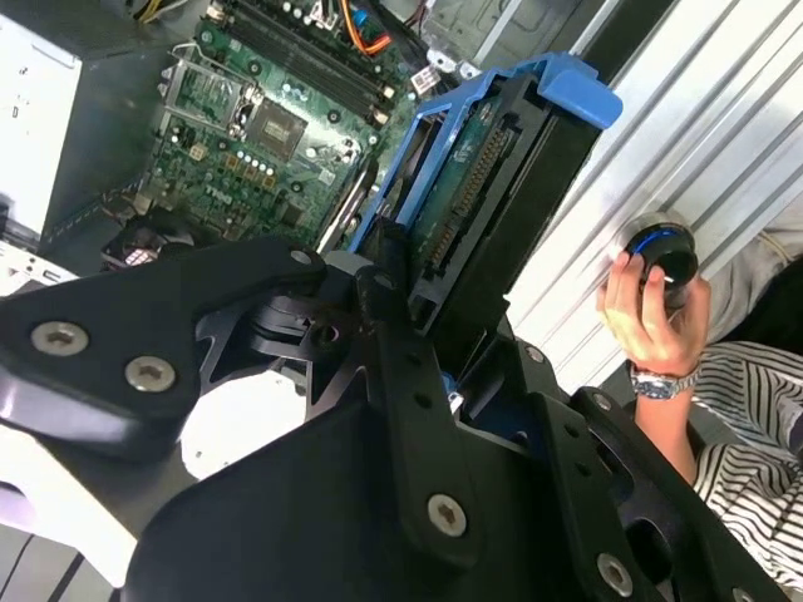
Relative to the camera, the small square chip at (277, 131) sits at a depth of forty-four centimetres.
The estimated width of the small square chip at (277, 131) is four centimetres.
